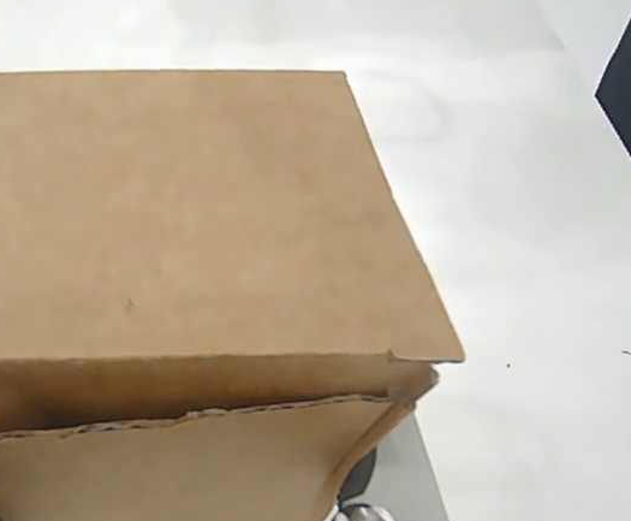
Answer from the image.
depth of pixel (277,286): 9 centimeters
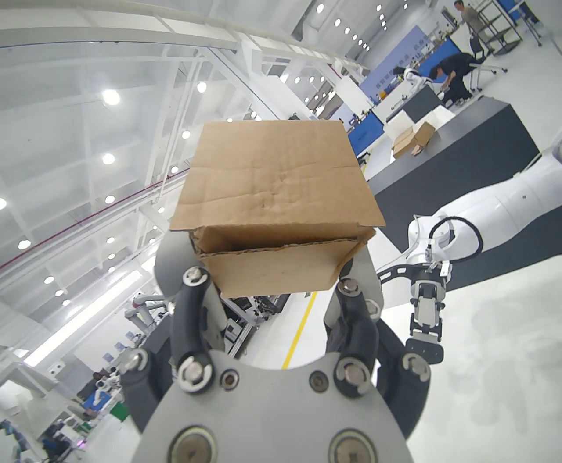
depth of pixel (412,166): 102 centimeters
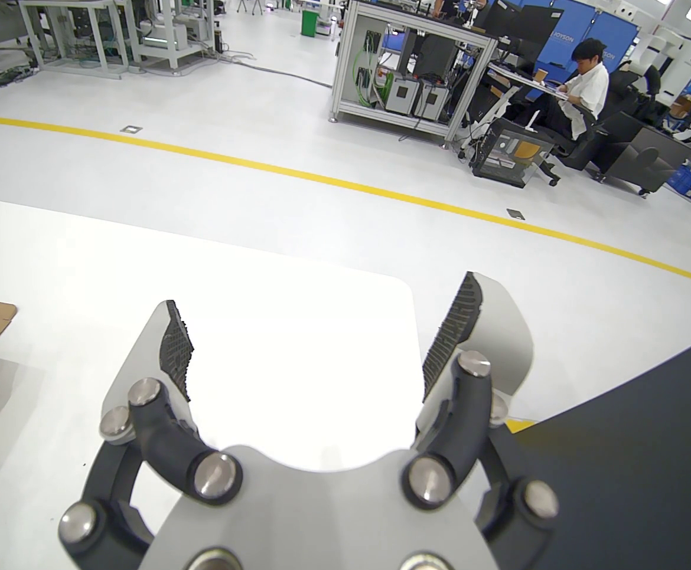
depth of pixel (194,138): 198 centimeters
